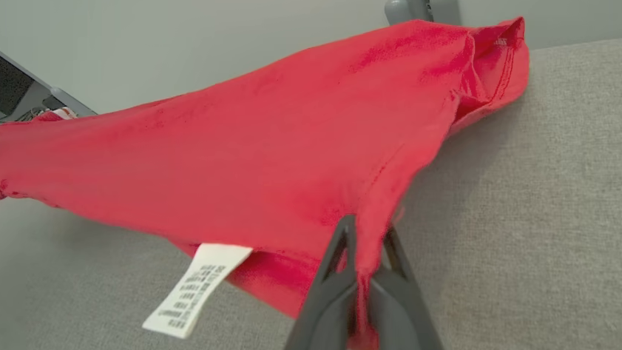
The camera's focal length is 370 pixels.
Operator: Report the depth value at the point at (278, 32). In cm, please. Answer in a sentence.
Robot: Seen from the camera, the point at (278, 32) lies at a depth of 66.2 centimeters.
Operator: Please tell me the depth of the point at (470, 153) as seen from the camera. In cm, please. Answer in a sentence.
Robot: Looking through the camera, the point at (470, 153) is about 21.1 centimeters away.
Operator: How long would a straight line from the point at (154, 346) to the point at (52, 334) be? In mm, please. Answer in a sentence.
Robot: In the real scene, the point at (154, 346) and the point at (52, 334) are separated by 116 millimeters, point to point.
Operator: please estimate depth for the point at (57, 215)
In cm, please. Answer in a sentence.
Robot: The estimated depth of the point at (57, 215) from the camera is 39.8 centimeters.
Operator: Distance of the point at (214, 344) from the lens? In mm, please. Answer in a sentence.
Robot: Along the camera's viewing axis, the point at (214, 344) is 217 millimeters out.
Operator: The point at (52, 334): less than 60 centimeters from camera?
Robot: yes
